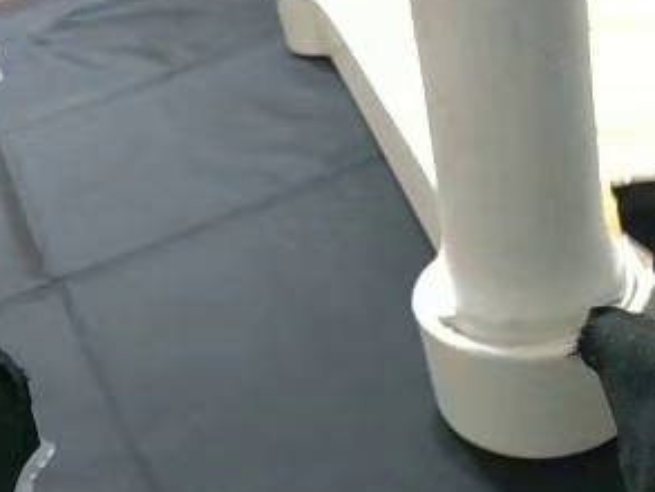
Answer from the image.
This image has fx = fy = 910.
### How long would a straight line from point 92,477 to point 535,446 be?
[A] 9.6 inches
[B] 18.9 inches
[C] 4.9 inches
C

### does point 155,381 sit closer to the lens than point 61,106 does
[A] No
[B] Yes
B

### What's farther from the viewpoint: point 394,441 or point 213,298?
[A] point 213,298
[B] point 394,441
A

### Not the pixel distance, the real one: how far is point 394,441 from point 213,298?
[A] 1.3 inches
[B] 4.1 inches
[C] 2.3 inches
[D] 7.5 inches
B

### Estimate the distance between the camera and point 535,446.
[A] 5.2 inches
[B] 8.8 inches
[C] 3.0 inches
B

